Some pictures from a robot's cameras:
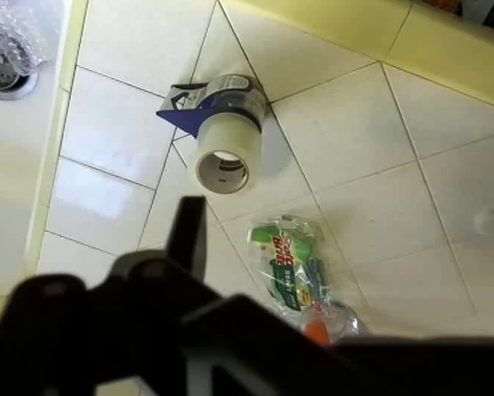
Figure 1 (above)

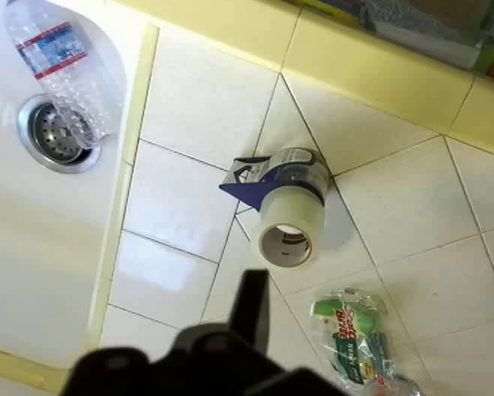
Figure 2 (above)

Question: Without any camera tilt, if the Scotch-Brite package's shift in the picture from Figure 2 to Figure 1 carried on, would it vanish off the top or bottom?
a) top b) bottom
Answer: a) top

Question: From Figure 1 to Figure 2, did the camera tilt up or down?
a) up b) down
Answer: a) up

